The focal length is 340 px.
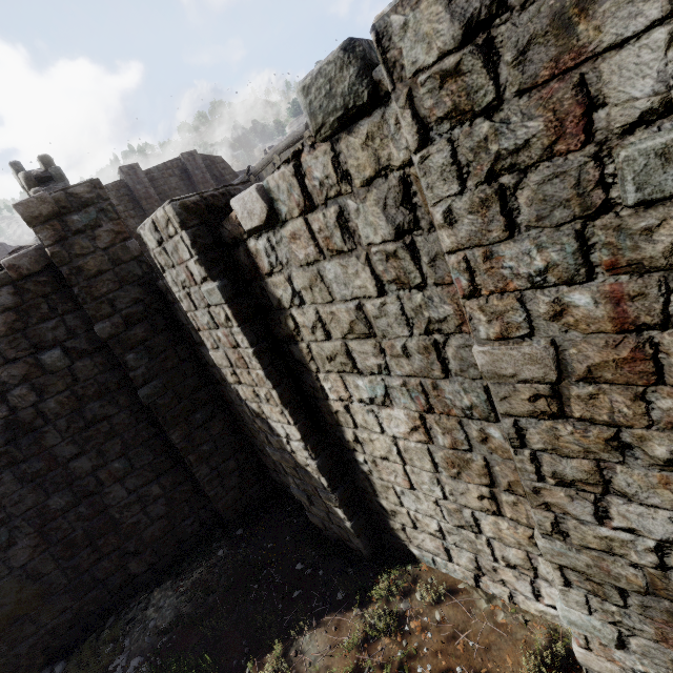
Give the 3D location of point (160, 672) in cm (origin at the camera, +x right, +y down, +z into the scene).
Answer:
(-287, 547, 548)

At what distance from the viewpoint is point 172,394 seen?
6.94 m

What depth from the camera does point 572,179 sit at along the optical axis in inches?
64.8

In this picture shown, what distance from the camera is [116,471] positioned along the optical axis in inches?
267

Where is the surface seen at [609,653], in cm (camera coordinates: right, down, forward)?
(263, 305, 324)

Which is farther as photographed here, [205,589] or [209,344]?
[205,589]

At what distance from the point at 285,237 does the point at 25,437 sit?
6229mm

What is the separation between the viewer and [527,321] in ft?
6.96

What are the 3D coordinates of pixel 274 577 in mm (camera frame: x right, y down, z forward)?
(-1150, 4510, 6289)

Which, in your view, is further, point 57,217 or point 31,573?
point 31,573

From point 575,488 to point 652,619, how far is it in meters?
1.39

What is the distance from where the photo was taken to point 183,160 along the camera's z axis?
24688 mm

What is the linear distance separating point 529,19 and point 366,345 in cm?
274

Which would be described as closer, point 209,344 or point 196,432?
point 209,344

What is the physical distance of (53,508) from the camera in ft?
20.6

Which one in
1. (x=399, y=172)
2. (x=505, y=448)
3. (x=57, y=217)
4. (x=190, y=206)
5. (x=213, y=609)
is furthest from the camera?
(x=213, y=609)

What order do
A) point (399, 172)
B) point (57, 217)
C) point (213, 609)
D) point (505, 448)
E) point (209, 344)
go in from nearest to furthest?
point (399, 172), point (505, 448), point (209, 344), point (57, 217), point (213, 609)

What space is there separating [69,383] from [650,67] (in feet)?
26.7

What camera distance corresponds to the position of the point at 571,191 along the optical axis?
5.49 ft

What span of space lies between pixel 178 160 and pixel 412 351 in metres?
28.1

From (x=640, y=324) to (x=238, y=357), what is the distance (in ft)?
14.3

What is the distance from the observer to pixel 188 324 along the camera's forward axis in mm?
6441

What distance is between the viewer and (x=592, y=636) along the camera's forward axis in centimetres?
321
